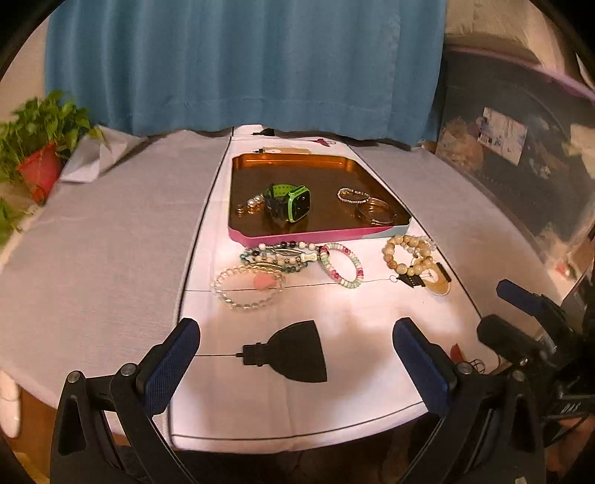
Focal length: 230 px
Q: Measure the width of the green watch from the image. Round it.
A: 6 cm
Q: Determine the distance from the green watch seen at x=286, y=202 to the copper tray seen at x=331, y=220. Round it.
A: 7 cm
